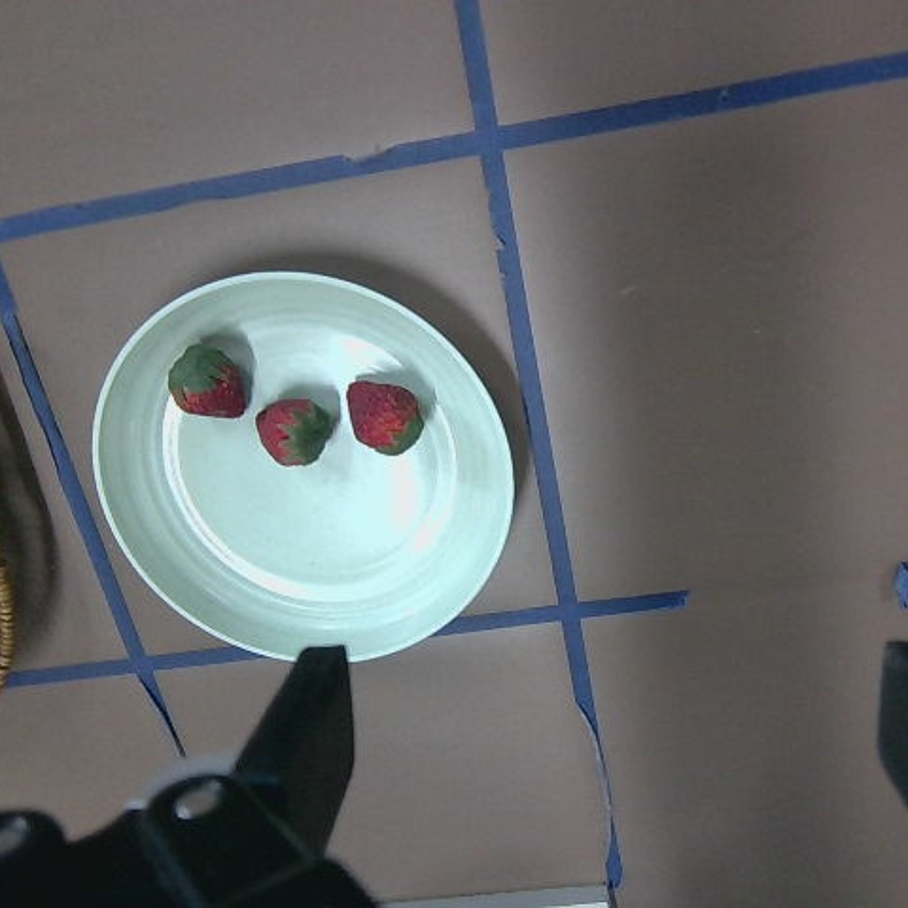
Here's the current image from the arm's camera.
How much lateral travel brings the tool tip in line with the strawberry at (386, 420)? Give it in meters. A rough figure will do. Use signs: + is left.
0.09
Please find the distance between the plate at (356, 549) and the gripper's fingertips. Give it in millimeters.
303
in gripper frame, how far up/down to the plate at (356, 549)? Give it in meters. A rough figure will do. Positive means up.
-0.07
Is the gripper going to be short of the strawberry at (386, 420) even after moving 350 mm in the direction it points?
No.
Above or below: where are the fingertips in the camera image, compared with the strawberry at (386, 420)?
Below.
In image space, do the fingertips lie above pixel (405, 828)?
Yes.
